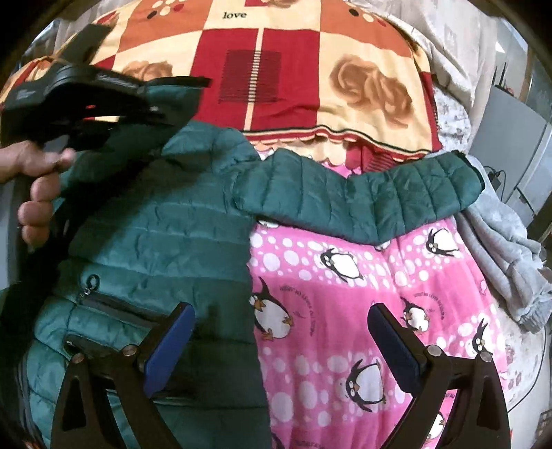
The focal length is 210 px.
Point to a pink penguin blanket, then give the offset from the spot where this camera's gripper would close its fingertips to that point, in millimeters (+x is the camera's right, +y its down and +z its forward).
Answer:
[345, 293], offset (72, 17, 91)

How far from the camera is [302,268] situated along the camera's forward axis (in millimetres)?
232

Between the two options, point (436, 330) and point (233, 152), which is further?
point (233, 152)

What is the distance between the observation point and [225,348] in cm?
13.3

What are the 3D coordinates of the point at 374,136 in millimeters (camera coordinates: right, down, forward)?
(191, -215, 354)

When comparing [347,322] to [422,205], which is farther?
[422,205]

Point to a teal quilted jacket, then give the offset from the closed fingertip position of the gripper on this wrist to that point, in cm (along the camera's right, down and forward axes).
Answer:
[165,241], offset (-10.6, -3.9, 5.0)

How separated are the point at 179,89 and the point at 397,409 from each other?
0.39 metres

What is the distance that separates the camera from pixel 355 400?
0.14 meters

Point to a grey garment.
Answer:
(503,248)

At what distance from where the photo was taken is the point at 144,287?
0.467 ft

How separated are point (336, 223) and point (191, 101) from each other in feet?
0.77

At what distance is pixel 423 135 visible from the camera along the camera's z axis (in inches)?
12.75

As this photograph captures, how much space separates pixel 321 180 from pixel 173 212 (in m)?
0.22

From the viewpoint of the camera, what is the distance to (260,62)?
12.65 inches

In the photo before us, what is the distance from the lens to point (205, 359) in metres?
0.12

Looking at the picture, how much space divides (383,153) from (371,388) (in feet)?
1.30

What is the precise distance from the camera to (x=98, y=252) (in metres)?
0.15

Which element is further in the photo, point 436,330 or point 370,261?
point 370,261

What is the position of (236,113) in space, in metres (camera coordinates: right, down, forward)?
(-0.083, -0.261, 0.360)
